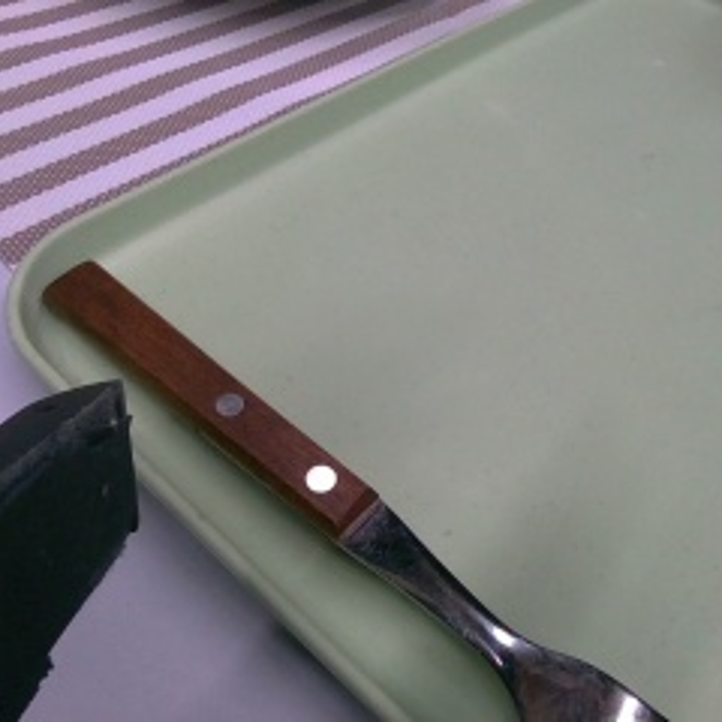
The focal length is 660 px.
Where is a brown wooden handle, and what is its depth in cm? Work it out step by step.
Location: (236, 419)
Edges: (191, 420), (230, 373)
Size in pixels = sqrt((230 - 191)^2 + (420 - 373)^2) = 61 px
Physical size ≈ 1.3 cm
Distance from the camera = focal length * physical size / size in pixels = 660 * 1.3 / 61 = 14.1 cm
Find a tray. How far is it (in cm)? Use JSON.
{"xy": [654, 209], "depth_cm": 22.7}
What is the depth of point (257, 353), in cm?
16.9
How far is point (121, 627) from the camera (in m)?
0.128
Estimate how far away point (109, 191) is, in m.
0.204
